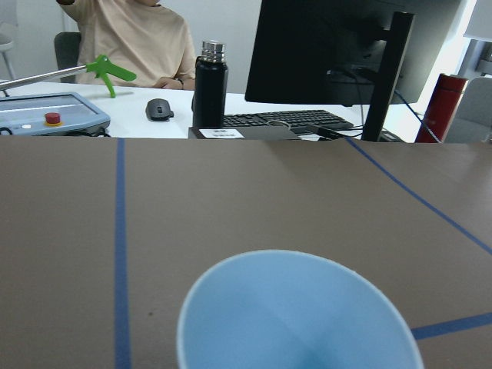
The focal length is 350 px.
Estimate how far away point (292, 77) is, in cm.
70.8
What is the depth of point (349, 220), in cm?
42.4
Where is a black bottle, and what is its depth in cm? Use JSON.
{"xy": [211, 82], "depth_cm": 72.8}
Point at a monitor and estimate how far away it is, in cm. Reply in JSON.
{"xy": [324, 51], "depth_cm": 70.5}
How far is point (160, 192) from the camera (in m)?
0.421
